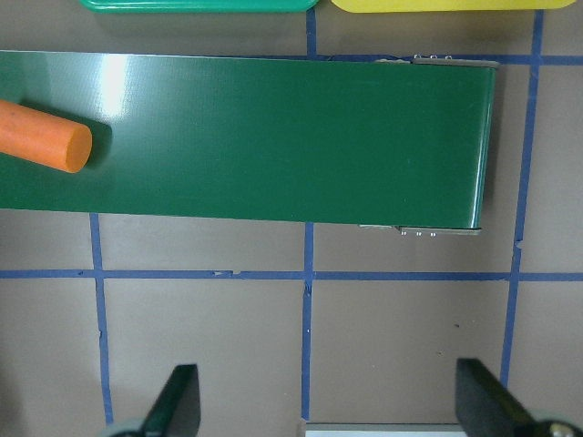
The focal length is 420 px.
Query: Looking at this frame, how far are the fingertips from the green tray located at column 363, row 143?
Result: Looks like 274 millimeters.
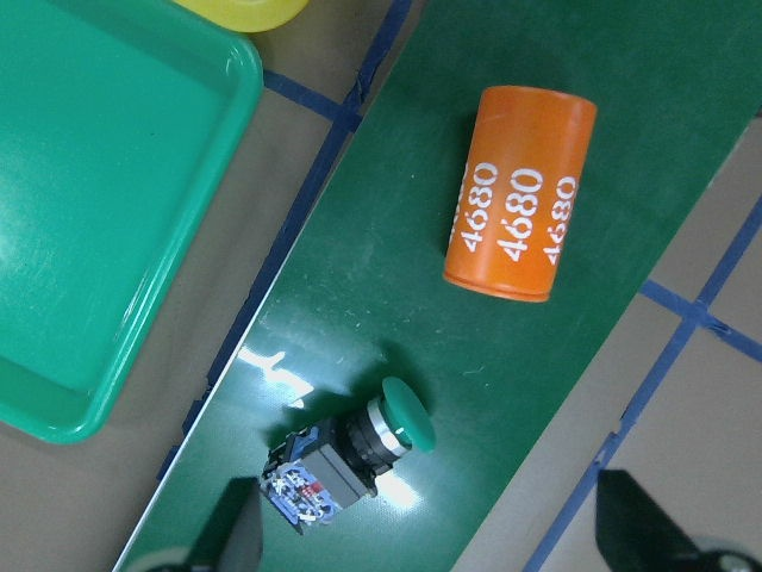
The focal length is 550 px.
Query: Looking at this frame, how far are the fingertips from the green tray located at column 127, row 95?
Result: Looks like 266 millimeters.
